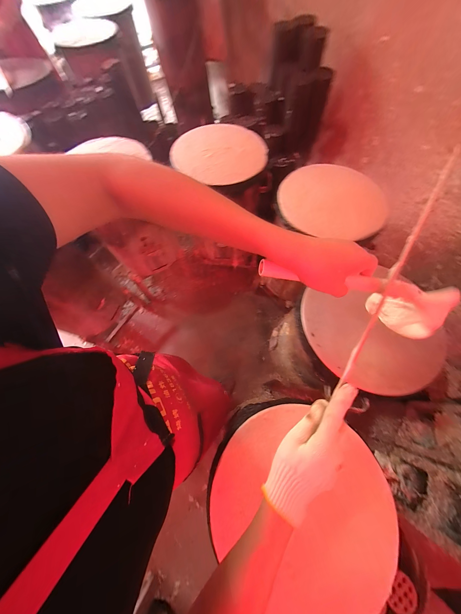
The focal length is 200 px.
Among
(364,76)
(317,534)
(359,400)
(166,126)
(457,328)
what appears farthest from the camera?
(166,126)

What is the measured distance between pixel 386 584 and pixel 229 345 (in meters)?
1.07

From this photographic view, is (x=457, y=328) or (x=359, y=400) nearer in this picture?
(x=359, y=400)

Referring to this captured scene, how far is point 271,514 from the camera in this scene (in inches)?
9.60

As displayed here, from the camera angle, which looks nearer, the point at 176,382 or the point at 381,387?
the point at 176,382

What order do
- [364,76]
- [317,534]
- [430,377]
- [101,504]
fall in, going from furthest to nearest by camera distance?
[364,76] > [430,377] > [317,534] > [101,504]

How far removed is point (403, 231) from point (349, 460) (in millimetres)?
1155

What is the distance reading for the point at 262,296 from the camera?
56.02 inches

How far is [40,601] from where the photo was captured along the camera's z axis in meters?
0.12

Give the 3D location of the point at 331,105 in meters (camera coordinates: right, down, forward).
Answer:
(0.572, -1.146, 1.138)

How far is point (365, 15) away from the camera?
33.11 inches

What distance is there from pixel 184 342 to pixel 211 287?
0.44 metres

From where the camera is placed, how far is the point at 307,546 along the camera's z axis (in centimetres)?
39.2

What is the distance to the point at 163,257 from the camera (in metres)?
1.07

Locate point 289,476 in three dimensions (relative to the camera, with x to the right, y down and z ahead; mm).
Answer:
(74, 214, 252)

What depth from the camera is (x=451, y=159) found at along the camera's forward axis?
0.81 metres

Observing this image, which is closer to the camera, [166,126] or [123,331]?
[123,331]

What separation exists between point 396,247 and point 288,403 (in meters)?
1.15

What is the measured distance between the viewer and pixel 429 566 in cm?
89.0

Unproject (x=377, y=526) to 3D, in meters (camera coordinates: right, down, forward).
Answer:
(0.286, 0.426, 0.390)

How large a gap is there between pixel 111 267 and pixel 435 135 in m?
1.88

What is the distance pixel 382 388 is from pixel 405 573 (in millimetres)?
682

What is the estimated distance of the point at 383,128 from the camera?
0.95 metres
